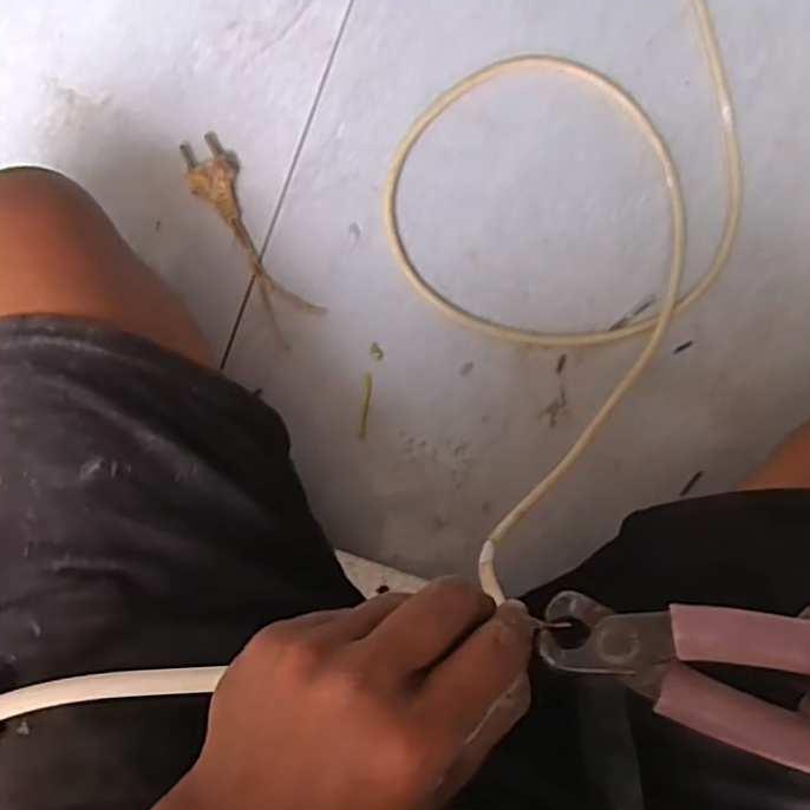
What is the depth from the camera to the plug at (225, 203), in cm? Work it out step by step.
Opposite edges: (180, 152), (285, 342)
Actual size across the line of sight ≈ 14.6 cm
Apparent size = sqrt((285 - 180)^2 + (342 - 152)^2) = 217 px
Focal length ≈ 740 px
Depth = focal length * actual size / apparent size = 740 * 14.6 / 217 = 49.8 cm
